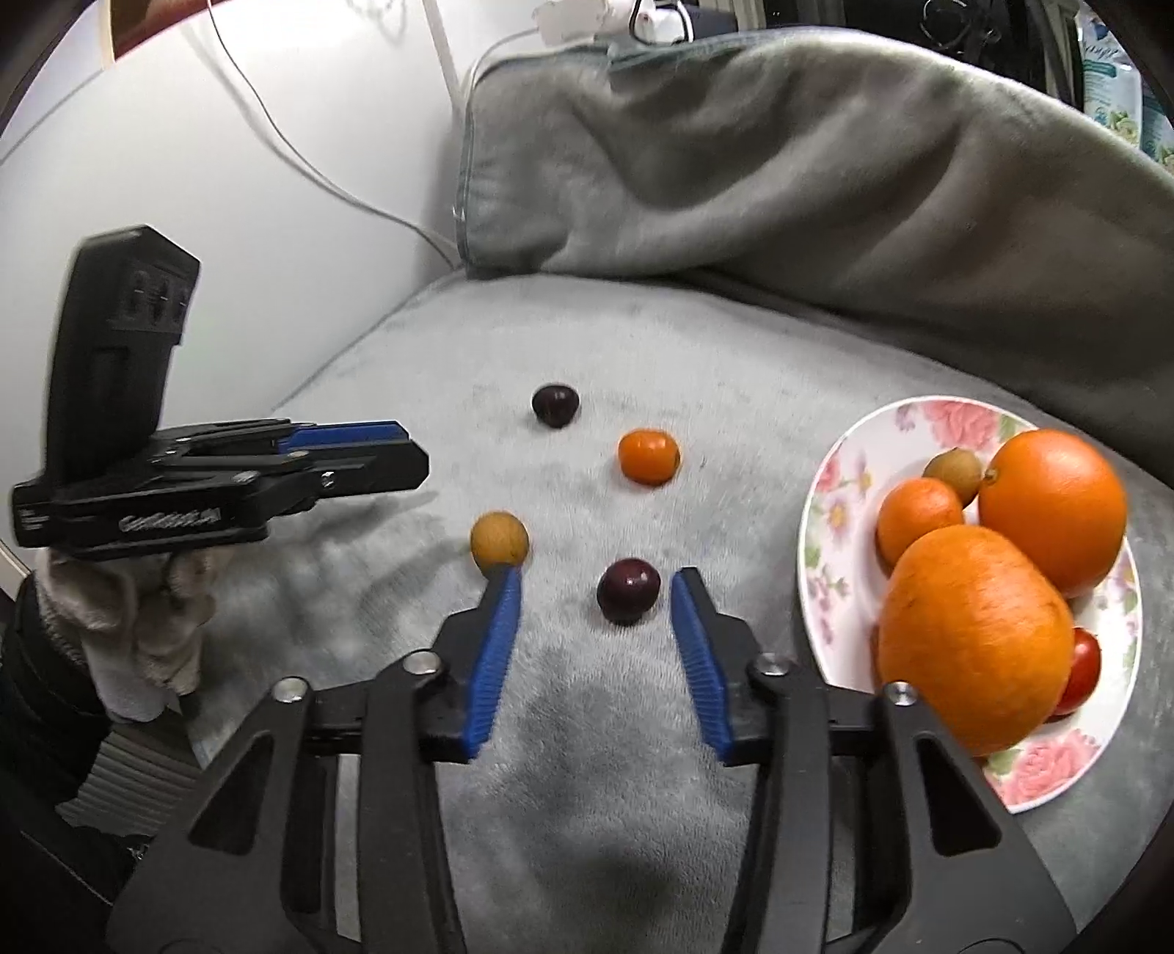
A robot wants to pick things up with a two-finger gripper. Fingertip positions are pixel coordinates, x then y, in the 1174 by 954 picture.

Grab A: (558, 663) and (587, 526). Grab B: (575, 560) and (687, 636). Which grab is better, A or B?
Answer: B

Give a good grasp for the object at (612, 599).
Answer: [[569, 606], [685, 580]]

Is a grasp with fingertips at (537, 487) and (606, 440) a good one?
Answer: No

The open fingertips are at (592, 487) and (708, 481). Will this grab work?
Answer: No

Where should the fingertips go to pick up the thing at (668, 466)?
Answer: [[615, 486], [677, 437]]

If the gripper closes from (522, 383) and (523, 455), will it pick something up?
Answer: No

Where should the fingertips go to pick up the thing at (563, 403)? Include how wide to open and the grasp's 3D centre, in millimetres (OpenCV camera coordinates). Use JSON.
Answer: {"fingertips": [[558, 375], [565, 447]], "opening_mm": 62, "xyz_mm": [-16, -30, 245]}

